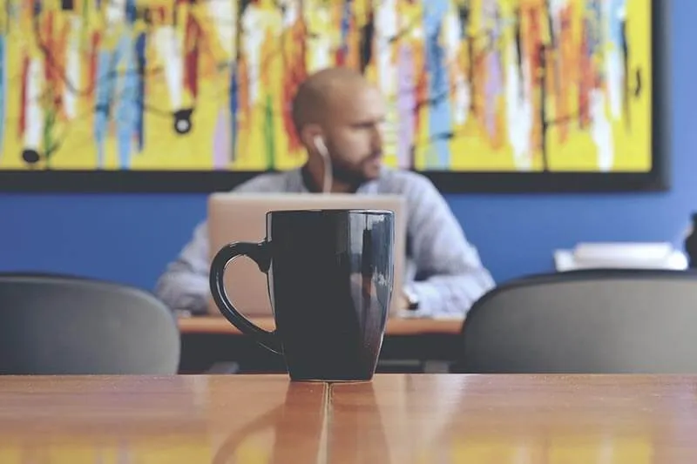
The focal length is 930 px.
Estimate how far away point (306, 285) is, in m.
0.59
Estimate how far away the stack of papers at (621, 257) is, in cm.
267.2
